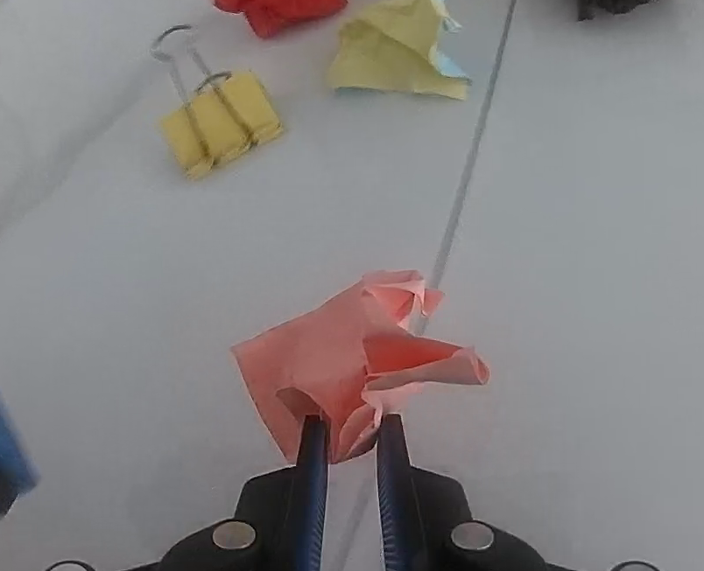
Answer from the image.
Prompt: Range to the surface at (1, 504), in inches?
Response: Approximately 5.1 in.

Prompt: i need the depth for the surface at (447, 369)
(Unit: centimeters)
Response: Roughly 13.2 cm from the viewpoint.

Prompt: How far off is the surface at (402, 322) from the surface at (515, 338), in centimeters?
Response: My estimate is 5.8 cm.

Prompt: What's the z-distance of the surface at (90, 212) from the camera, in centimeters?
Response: 26.4 cm.

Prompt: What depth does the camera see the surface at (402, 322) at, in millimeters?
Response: 142 mm.

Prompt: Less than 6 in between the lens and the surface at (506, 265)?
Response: no

